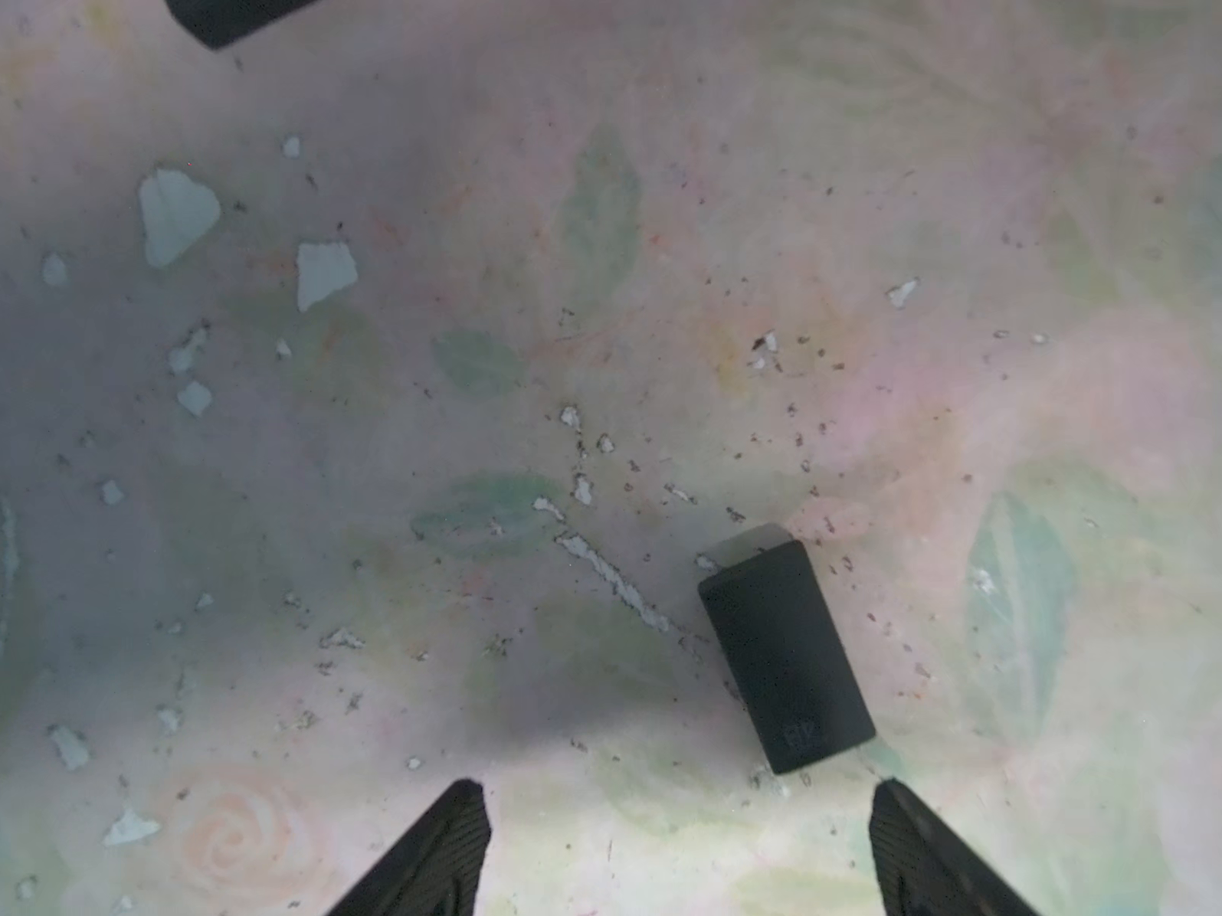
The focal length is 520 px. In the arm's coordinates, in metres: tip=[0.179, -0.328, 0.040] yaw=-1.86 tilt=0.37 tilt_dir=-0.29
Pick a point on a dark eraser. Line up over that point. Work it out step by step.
Dark eraser: at (791, 684)
Going straight down, the gripper lands at: (685, 701)
Error right in the picture ~ 0.023 m
Error up in the picture ~ 0.008 m
Picture right, in the arm's axes = (cos(yaw), sin(yaw)) = (cos(-1.86), sin(-1.86)) = (-0.285, -0.958)
Picture up, in the arm's axes = (-sin(yaw), cos(yaw)) = (0.958, -0.285)
Move = error right * picture right + error up * picture up = 0.023 * (-0.285, -0.958) + 0.008 * (0.958, -0.285) = (0.001, -0.024) m
Target = tip + move = (0.179, -0.328) + (0.001, -0.024) = (0.180, -0.352) m
Length of the move = sqrt(0.001**2 + (-0.024)**2) = 0.024 m
Lined up before moving (within 0.02 m)? 0.024 >= 0.02, so no
